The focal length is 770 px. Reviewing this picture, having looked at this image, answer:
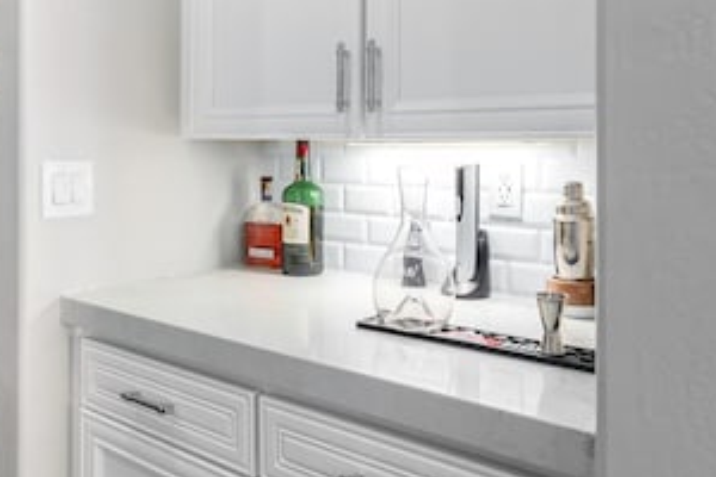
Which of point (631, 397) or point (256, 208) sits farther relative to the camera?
point (256, 208)

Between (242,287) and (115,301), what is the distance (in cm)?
32

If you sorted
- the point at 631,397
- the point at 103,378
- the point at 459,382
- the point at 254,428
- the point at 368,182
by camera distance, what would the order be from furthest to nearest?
the point at 368,182
the point at 103,378
the point at 254,428
the point at 459,382
the point at 631,397

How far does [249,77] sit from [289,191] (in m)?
0.39

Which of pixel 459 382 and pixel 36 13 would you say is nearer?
pixel 459 382

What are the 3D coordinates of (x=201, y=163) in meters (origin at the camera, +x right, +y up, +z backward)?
(-0.42, 0.20, -2.01)

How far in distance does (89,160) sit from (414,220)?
29.9 inches

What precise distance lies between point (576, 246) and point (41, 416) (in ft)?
3.90

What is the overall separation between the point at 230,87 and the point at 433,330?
0.80 meters

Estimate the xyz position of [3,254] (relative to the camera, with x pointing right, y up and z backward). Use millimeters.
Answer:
(-787, -33, -1661)

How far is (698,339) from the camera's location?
0.77 m

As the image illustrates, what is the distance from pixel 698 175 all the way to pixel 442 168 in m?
1.09

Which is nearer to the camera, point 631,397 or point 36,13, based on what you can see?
point 631,397

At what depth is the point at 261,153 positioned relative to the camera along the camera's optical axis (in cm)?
218

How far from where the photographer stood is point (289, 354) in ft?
4.22

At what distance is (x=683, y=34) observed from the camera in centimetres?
76

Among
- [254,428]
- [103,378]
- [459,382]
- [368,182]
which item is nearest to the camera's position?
[459,382]

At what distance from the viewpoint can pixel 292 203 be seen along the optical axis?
6.62 feet

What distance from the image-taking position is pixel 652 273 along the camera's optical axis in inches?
31.6

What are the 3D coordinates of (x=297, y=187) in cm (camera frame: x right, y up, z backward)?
(-17, 14, -205)

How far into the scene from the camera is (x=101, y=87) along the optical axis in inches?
68.2

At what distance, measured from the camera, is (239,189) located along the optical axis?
214 cm

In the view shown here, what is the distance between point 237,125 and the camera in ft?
5.97
